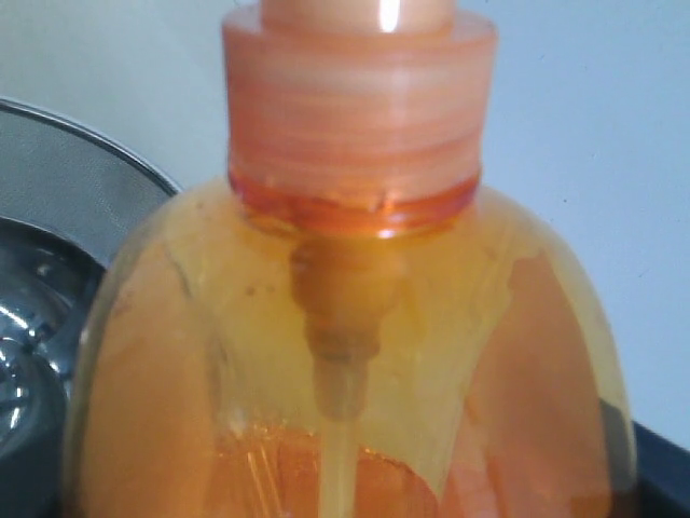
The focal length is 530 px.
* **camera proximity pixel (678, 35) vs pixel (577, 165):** Pixel (678, 35).
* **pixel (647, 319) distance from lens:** 32.9 cm.
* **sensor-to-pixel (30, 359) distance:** 20.3 cm.
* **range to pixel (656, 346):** 32.8 cm.
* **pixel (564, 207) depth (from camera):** 35.7 cm.
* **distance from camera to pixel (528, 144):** 37.0 cm.
